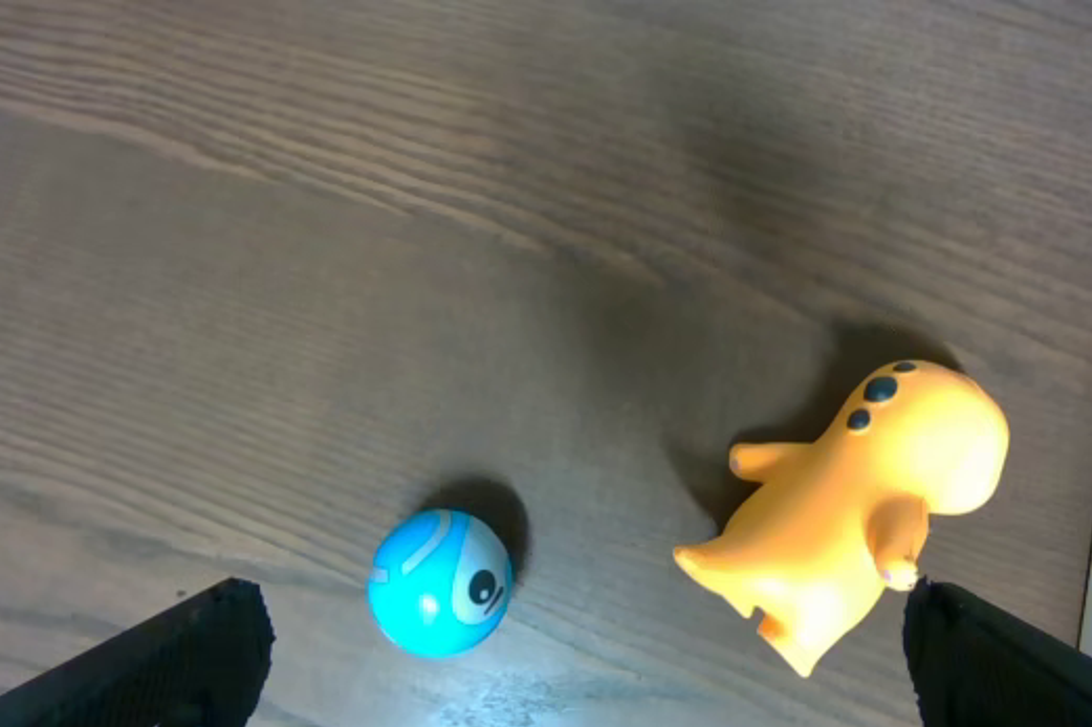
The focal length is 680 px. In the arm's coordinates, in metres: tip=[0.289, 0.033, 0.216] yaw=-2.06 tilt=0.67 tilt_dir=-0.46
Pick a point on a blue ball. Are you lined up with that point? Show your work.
Blue ball: pixel (441, 577)
Where the gripper would land if it went straight down: (585, 555)
Error right in the image ≈ -0.055 m
Error up in the image ≈ -0.007 m
Image right, in the arm's axes = (cos(yaw), sin(yaw)) = (cos(-2.06), sin(-2.06)) = (-0.470, -0.883)
Image up, in the arm's axes = (-sin(yaw), cos(yaw)) = (0.883, -0.470)
Move = error right × image right + error up × image up = -0.055 × (-0.470, -0.883) + (-0.007) × (0.883, -0.470) = (0.020, 0.052) m
Goal = tip + move = (0.289, 0.033) + (0.020, 0.052) = (0.309, 0.085) m
Length of the move = √(0.020² + 0.052²) = 0.056 m
Lined up (within 0.02 m)? 0.056 ≥ 0.02, so no
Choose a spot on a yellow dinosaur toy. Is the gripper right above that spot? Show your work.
Yellow dinosaur toy: pixel (818, 543)
Where the gripper would land if it went straight down: (585, 555)
Error right in the image ≈ 0.088 m
Error up in the image ≈ 0.007 m
Image right, in the arm's axes = (cos(yaw), sin(yaw)) = (cos(-2.06), sin(-2.06)) = (-0.470, -0.883)
Image up, in the arm's axes = (-sin(yaw), cos(yaw)) = (0.883, -0.470)
Move = error right × image right + error up × image up = 0.088 × (-0.470, -0.883) + 0.007 × (0.883, -0.470) = (-0.035, -0.081) m
Goal = tip + move = (0.289, 0.033) + (-0.035, -0.081) = (0.254, -0.048) m
Length of the move = √((-0.035)² + (-0.081)²) = 0.088 m
Lined up (within 0.02 m)? 0.088 ≥ 0.02, so no
